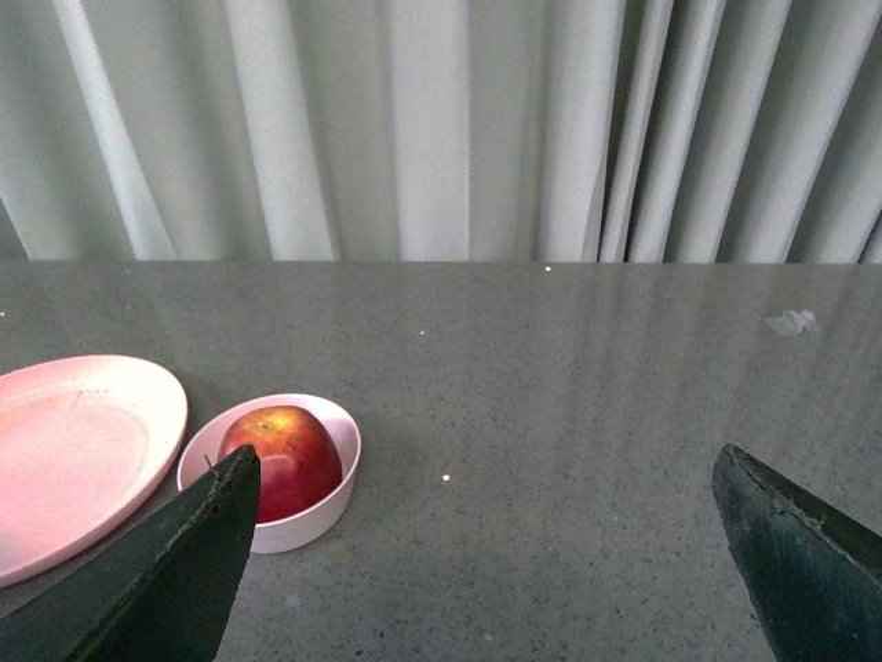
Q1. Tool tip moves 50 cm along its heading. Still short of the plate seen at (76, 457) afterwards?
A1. nope

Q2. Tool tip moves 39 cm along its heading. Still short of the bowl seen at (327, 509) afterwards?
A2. nope

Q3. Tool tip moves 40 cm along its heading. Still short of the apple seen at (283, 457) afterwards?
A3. nope

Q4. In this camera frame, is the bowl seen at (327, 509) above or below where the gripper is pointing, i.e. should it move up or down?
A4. down

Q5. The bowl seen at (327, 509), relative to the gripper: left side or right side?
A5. left

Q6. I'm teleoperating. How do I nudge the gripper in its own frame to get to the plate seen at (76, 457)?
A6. left: 29.4 cm, down: 22.3 cm and forward: 24.3 cm

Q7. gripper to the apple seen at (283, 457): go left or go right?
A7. left

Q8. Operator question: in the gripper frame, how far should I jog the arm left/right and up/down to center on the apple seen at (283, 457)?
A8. left: 10.6 cm and down: 16.4 cm

